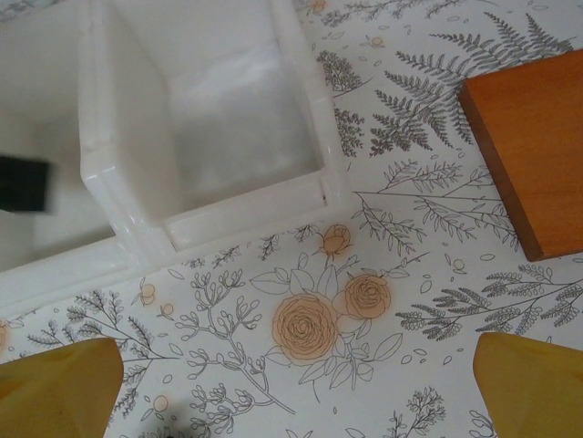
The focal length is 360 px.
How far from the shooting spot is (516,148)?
0.207m

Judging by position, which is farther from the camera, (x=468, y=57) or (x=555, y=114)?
(x=468, y=57)

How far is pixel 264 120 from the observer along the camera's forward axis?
26.4 cm

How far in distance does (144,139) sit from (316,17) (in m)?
0.179

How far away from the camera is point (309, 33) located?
0.289 m

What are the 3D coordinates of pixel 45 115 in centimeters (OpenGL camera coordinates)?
(-20.7, 8.6, -29.3)

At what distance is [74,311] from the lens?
24.1 cm

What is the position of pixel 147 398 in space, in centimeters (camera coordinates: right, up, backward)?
(-8.9, -10.8, -21.2)

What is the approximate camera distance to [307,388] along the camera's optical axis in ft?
0.653

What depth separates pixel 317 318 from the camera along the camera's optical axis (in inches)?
8.31

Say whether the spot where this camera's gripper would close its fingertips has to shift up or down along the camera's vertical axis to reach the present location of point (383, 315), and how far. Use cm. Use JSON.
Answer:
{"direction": "down", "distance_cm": 2.0}

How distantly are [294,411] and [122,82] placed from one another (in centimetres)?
21.4

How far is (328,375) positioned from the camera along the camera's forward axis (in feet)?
0.654

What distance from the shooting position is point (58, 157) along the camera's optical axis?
28.6cm

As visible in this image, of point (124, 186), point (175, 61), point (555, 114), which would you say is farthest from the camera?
point (175, 61)

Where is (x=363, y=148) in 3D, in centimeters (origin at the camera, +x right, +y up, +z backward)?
(4.8, 4.8, -24.4)

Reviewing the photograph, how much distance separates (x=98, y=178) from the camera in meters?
0.179

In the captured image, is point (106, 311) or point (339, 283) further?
point (106, 311)

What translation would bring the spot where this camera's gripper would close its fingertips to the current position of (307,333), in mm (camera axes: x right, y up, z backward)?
(7, -32, -116)

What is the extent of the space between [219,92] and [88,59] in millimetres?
96

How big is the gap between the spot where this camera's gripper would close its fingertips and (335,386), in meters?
0.120

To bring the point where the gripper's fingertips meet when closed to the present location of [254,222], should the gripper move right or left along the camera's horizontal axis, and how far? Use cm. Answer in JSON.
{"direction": "left", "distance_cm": 2.3}

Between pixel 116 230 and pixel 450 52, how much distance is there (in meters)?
0.256

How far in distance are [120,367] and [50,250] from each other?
20.9 centimetres

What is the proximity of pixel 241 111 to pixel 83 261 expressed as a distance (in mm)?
149

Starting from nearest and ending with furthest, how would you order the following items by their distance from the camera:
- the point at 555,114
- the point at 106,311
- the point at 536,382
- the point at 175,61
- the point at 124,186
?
the point at 536,382, the point at 124,186, the point at 555,114, the point at 106,311, the point at 175,61
